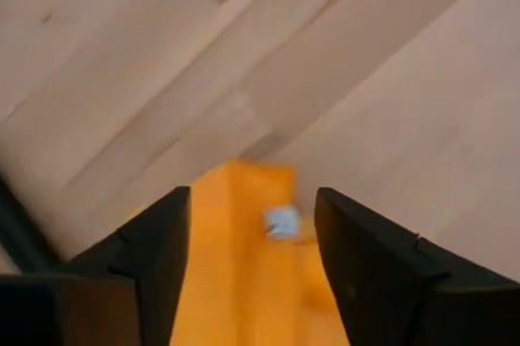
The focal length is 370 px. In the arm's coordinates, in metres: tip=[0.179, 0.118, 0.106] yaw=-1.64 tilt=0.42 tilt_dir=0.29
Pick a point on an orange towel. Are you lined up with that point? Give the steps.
Orange towel: at (246, 267)
Going straight down, the gripper lands at: (267, 184)
Offset right in the picture ~ -0.012 m
Offset up in the picture ~ -0.045 m
Picture right, in the arm's axes = (cos(yaw), sin(yaw)) = (cos(-1.64), sin(-1.64)) = (-0.069, -0.998)
Picture up, in the arm's axes = (-sin(yaw), cos(yaw)) = (0.998, -0.069)
Move = offset right * picture right + offset up * picture up = -0.012 * (-0.069, -0.998) + (-0.045) * (0.998, -0.069) = (-0.044, 0.015) m
Target = tip + move = (0.179, 0.118) + (-0.044, 0.015) = (0.135, 0.133) m
Length of the move = sqrt((-0.044)**2 + 0.015**2) = 0.046 m
Lined up (within 0.02 m)? 0.046 >= 0.02, so no
